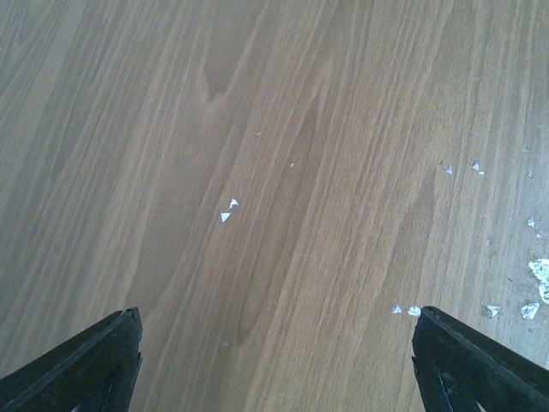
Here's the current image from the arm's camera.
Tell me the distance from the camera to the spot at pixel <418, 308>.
Around 18.6 cm
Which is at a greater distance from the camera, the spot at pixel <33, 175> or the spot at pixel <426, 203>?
The spot at pixel <33, 175>
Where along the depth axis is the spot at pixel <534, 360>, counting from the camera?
Around 17.4 cm
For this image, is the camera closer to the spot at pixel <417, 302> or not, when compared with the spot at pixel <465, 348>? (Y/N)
N
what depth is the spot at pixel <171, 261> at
Around 21.2 cm
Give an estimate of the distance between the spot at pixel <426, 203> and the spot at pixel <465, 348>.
Around 13.9 cm
